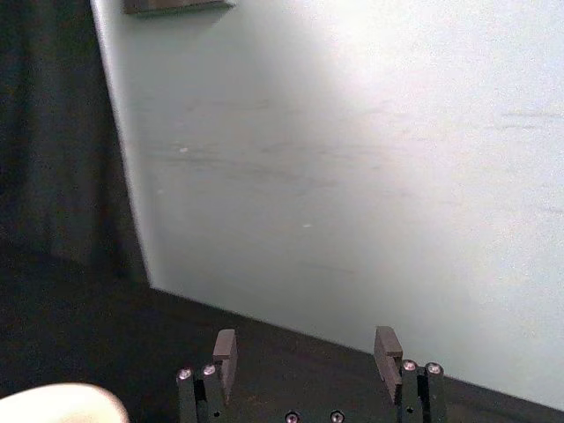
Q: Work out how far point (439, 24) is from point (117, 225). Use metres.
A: 0.786 meters
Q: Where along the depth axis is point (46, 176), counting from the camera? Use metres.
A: 0.802 meters
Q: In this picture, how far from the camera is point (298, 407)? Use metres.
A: 0.352 meters
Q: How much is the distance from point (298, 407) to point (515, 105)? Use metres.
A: 0.538 meters
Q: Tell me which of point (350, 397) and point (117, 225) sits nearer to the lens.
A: Point (350, 397)
